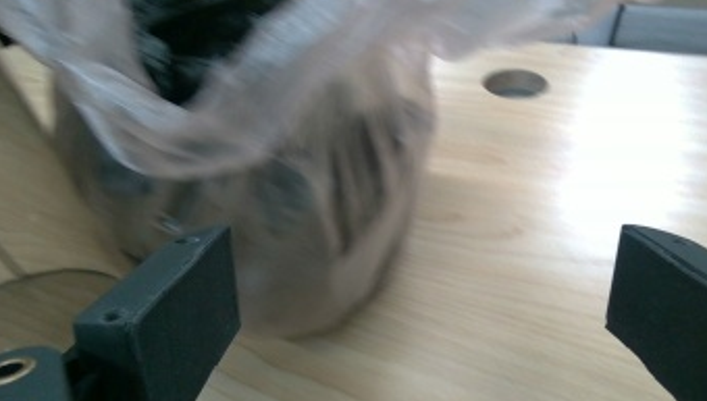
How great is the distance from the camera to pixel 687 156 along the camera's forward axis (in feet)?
0.859

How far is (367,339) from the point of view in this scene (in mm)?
197

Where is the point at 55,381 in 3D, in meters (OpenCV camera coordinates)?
(-0.037, 0.022, 0.057)

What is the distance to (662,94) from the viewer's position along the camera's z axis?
318mm

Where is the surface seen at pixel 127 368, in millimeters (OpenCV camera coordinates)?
(-30, 23, 62)

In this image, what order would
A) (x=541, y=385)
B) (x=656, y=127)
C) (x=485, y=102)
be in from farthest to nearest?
(x=485, y=102)
(x=656, y=127)
(x=541, y=385)

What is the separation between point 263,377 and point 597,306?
5.89 inches

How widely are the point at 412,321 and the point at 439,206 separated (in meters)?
0.078

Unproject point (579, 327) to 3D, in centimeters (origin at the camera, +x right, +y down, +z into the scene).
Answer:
(9.8, 5.5, 18.7)

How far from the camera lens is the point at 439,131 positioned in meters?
0.313

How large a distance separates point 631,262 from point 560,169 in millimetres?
203

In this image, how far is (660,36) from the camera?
1.810 meters

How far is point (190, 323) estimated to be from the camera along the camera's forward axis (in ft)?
0.244

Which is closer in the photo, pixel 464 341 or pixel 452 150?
pixel 464 341

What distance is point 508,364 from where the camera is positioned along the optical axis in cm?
17.9

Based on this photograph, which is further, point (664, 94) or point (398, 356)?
point (664, 94)

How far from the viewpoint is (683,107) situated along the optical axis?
0.302 meters

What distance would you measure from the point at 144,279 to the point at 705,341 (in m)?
0.087

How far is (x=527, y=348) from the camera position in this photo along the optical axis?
183mm

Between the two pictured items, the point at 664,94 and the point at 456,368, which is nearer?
the point at 456,368

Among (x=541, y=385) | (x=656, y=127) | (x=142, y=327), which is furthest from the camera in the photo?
(x=656, y=127)

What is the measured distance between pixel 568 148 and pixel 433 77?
135mm

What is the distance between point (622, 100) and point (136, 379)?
354 mm
